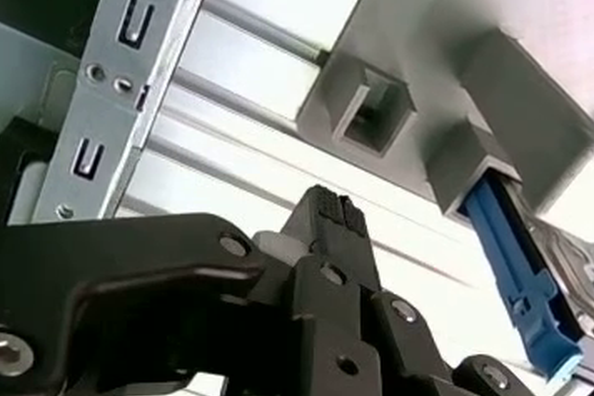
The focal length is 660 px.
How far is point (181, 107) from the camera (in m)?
0.341
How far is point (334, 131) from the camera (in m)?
0.302
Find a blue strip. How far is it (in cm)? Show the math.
Pixel: (526, 289)
Edges: (499, 291), (546, 269)
Size in pixels = sqrt((546 - 499)**2 + (291 - 269)**2) = 52 px
Actual size ~ 2.1 cm
Distance from the camera = focal length * actual size / size in pixels = 660 * 2.1 / 52 = 26.7 cm
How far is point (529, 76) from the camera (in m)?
0.266
